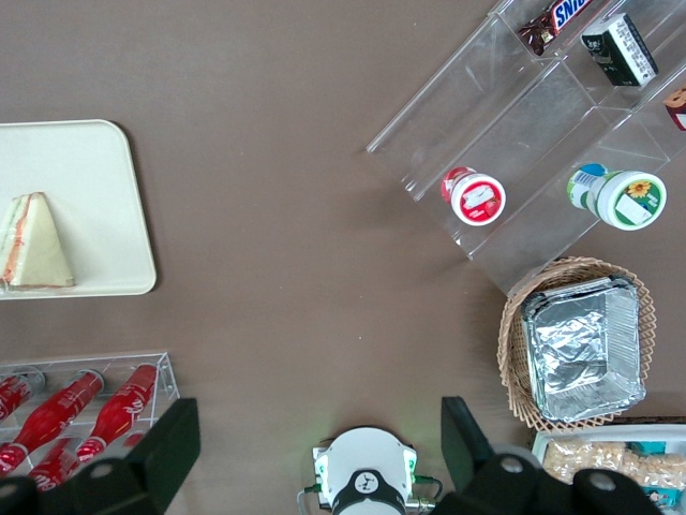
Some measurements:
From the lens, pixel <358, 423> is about 746mm away.
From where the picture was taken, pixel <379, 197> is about 611mm away.
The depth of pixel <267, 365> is 706mm.
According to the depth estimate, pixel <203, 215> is 618mm from the camera.
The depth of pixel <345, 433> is 742mm.
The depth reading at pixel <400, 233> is 629mm.
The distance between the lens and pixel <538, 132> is 583mm.
